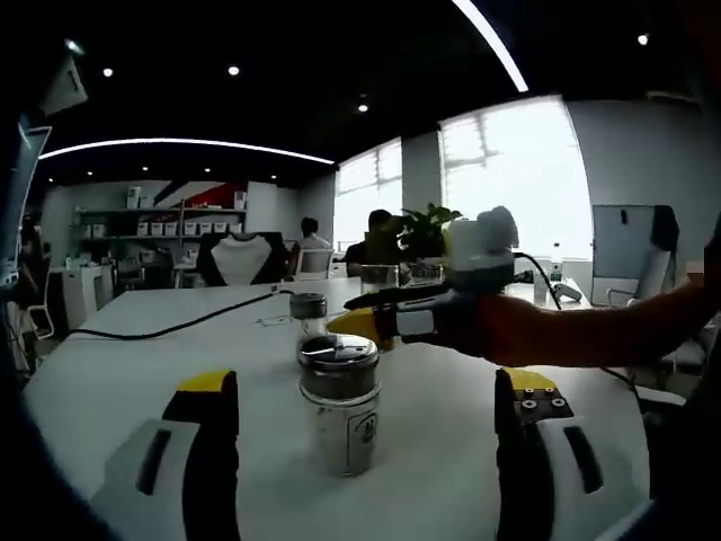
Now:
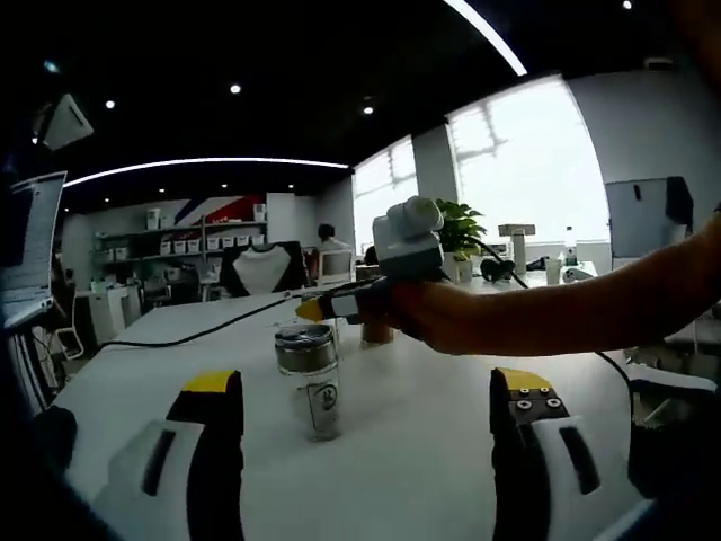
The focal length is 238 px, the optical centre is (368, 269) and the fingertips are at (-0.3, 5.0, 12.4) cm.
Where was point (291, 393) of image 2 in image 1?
[314, 421]
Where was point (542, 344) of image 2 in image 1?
[592, 358]
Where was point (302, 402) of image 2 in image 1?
[332, 433]
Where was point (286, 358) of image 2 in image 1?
[317, 382]
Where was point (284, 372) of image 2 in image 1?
[308, 397]
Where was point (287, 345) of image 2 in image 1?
[320, 367]
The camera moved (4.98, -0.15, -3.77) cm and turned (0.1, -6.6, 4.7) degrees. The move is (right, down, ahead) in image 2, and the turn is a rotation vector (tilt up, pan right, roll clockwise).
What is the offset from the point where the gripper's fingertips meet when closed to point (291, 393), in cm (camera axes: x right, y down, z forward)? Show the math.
Match in image 1: (314, 421)
Lens distortion: too large to triangulate
Depth ≈ 15.0 cm
Right of the camera ≈ -5.6 cm
Down from the camera ≈ 9.1 cm
Offset = (right, down, depth) − fingertips = (-5.6, 9.1, 15.0) − (-0.3, 5.0, 12.4) = (-5.3, 4.1, 2.6) cm
Would closing now pinch that exact spot? no
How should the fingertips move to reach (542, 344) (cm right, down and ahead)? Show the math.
Match in image 1: (592, 358)
Lens distortion: too large to triangulate
Depth ≈ 14.1 cm
Right of the camera ≈ 13.5 cm
Down from the camera ≈ 5.8 cm
Offset = (right, down, depth) − fingertips = (13.5, 5.8, 14.1) − (-0.3, 5.0, 12.4) = (13.8, 0.8, 1.7) cm
Would closing now pinch that exact spot? no
